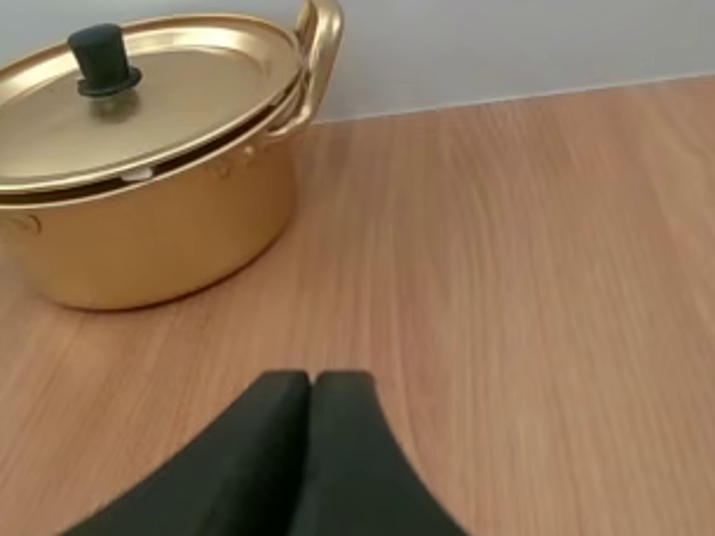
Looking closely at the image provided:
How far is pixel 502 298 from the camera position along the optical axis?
0.353 metres

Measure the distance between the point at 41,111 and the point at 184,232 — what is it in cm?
9.5

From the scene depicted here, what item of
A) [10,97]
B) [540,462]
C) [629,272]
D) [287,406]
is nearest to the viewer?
[287,406]

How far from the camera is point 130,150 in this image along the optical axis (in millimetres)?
352

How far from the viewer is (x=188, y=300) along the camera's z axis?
396mm

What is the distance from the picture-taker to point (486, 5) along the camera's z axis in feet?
1.500

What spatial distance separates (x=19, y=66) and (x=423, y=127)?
0.662 feet

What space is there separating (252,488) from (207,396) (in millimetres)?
260

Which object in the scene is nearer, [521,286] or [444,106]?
[521,286]

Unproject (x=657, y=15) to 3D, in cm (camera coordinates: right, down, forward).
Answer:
(15.4, -13.0, 45.0)

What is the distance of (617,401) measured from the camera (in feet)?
0.979

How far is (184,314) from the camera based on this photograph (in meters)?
0.389

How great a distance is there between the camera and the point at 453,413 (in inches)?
12.22

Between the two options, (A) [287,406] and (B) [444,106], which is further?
(B) [444,106]

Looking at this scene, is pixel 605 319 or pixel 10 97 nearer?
pixel 605 319

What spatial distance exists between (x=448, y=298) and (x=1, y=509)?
0.571ft

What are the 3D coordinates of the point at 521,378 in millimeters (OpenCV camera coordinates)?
(57, 37, 317)

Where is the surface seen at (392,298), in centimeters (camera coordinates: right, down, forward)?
(1.4, 1.2, 36.8)

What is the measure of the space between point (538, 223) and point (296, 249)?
107mm

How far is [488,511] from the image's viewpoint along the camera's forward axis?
0.275m

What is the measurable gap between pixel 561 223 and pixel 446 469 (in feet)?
0.449

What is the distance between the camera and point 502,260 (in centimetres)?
37.3

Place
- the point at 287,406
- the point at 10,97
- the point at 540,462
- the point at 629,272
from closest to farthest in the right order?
the point at 287,406, the point at 540,462, the point at 629,272, the point at 10,97
